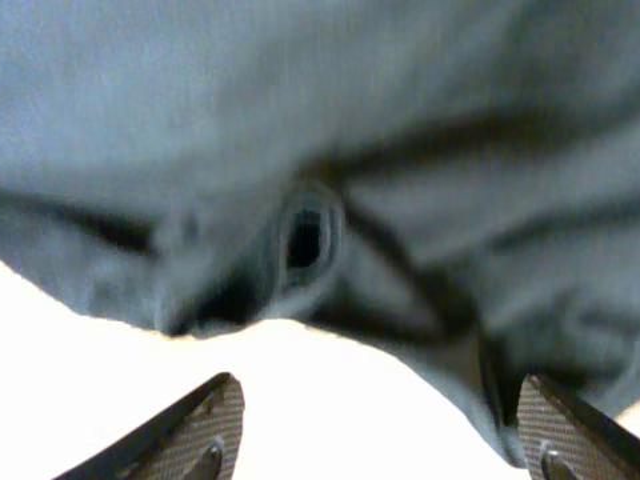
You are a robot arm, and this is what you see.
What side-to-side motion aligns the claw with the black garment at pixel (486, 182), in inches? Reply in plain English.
Lining my fingers up with the black garment at pixel (486, 182) takes a sideways move of 1.5 in right.
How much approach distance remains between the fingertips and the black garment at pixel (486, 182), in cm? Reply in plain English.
Moving straight along its axis, the tool tip reaches the level of the black garment at pixel (486, 182) after 7.6 cm.
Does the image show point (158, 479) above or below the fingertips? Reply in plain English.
Point (158, 479) appears below the fingertips in the image.
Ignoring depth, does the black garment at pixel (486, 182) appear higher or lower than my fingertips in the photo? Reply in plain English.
In the photo, the black garment at pixel (486, 182) appears higher than the fingertips.
